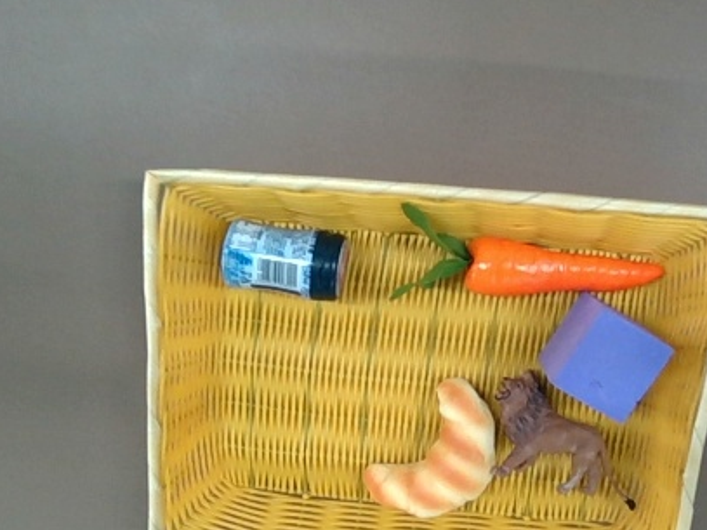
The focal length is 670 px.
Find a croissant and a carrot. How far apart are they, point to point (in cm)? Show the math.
Croissant: at (428, 487), depth ~ 49.6 cm
Carrot: at (497, 265), depth ~ 46.0 cm
Offset across the image ~ 16.8 cm
Depth offset = 49.6 - 46.0 = 3.6 cm
Total distance = sqrt(offset across the image**2 + depth offset**2) = sqrt(16.8**2 + 3.6**2) = 17.2 cm
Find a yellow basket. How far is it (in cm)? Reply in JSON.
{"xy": [282, 391], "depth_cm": 52.0}
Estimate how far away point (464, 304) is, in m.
0.50
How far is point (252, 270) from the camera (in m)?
0.45
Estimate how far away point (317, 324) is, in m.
0.51
